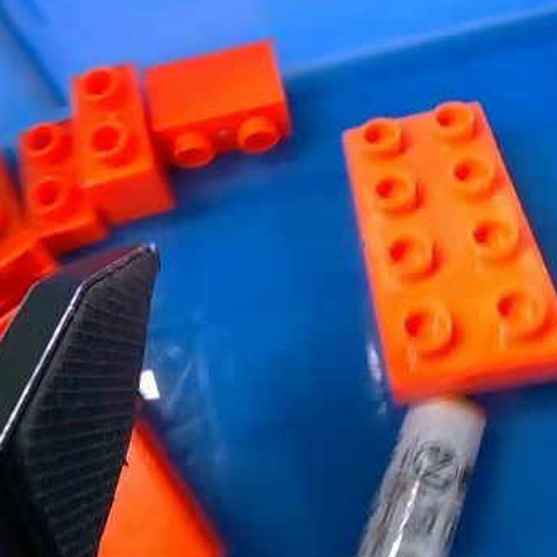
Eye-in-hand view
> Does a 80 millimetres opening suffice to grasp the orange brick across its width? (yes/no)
yes
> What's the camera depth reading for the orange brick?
about 129 millimetres
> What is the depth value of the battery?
about 111 millimetres
